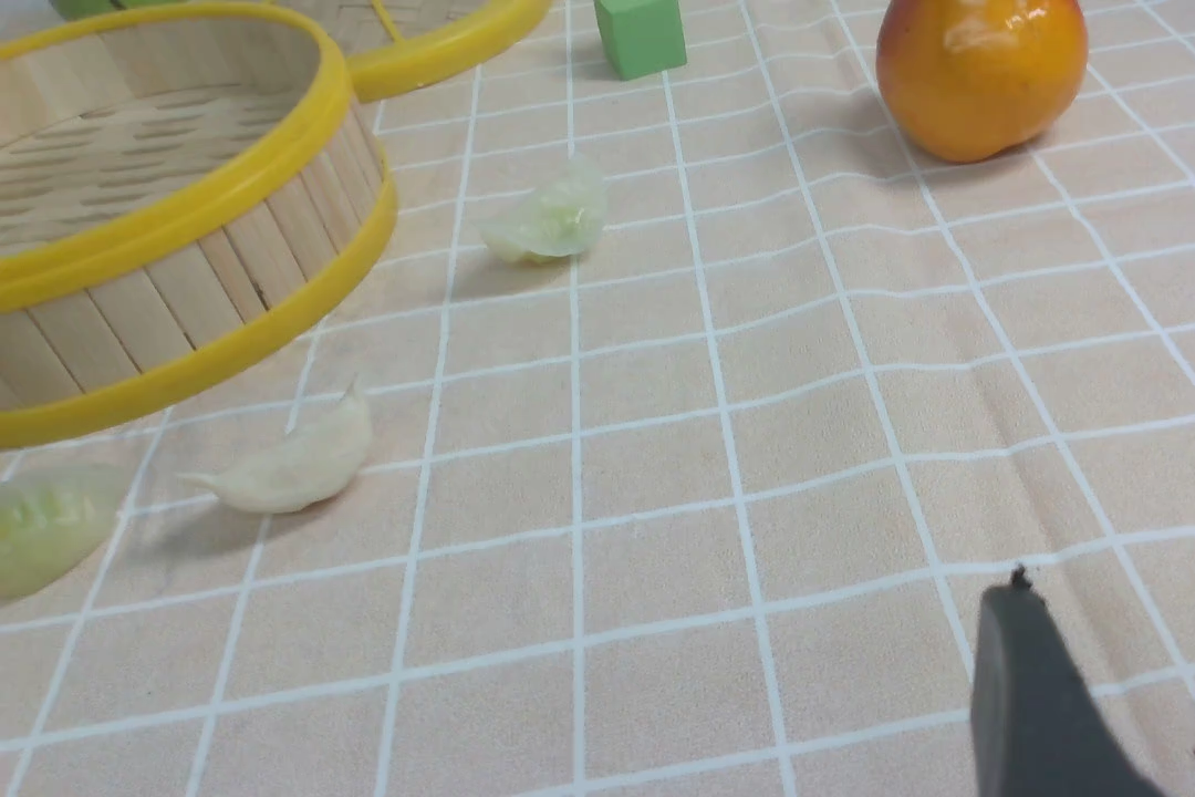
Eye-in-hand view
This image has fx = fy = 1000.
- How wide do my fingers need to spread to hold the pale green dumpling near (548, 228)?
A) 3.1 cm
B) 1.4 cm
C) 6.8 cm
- A)
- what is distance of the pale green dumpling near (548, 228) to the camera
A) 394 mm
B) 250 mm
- A)
